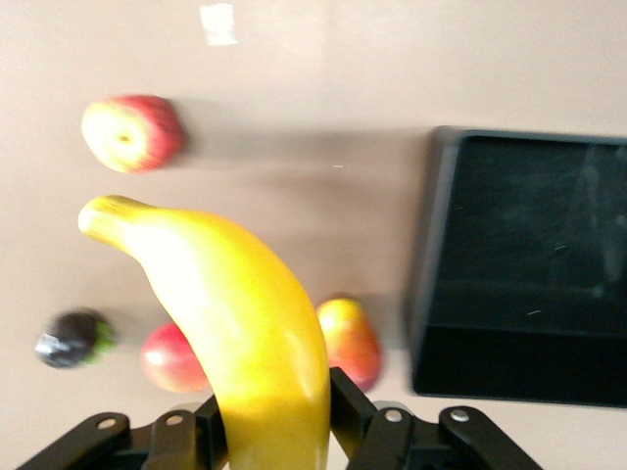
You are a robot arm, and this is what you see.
### Estimate, in the real 3D scene, the distance from the surface at 353,190 to the banana at 245,332.
11.2 in

### The surface at 297,93 from the surface at 355,299, distance?
8.9 in

### Range to the banana at 245,332?
4.3 in

### From the camera's point of view, is the surface at 297,93 more than 20 in away?
No

